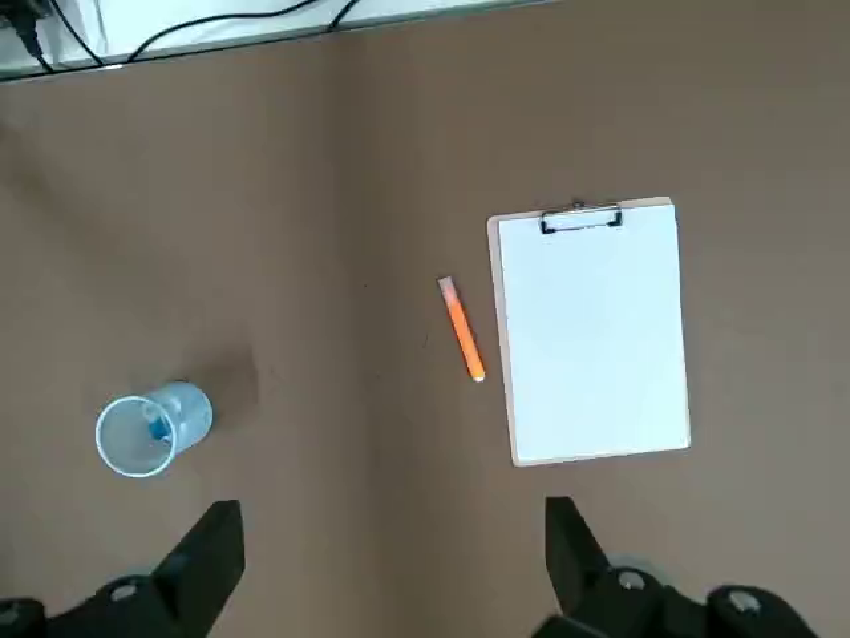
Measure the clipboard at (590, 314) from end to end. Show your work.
True size ≈ 31.3 cm
Edges: (579, 202), (606, 456)
Apparent size = √((606 - 579)² + (456 - 202)²) = 255 px
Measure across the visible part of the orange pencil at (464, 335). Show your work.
True size ≈ 13.1 cm
Edges: (444, 278), (480, 380)
Apparent size = √((480 - 444)² + (380 - 278)²) = 108 px
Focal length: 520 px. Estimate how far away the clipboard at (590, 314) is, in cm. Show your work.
Depth = focal length · true size / apparent size = 520 · 31.3 / 255 = 63.8 cm
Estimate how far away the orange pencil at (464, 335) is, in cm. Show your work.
Depth = focal length · true size / apparent size = 520 · 13.1 / 108 = 63.1 cm
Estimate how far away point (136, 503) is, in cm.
65.8
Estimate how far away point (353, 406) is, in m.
0.640
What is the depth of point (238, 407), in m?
0.644
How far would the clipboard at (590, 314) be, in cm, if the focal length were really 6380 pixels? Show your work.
Depth = focal length · true size / apparent size = 6380 · 31.3 / 255 = 783.1 cm
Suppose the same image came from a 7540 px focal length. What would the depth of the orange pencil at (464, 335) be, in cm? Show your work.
Depth = focal length · true size / apparent size = 7540 · 13.1 / 108 = 914.6 cm
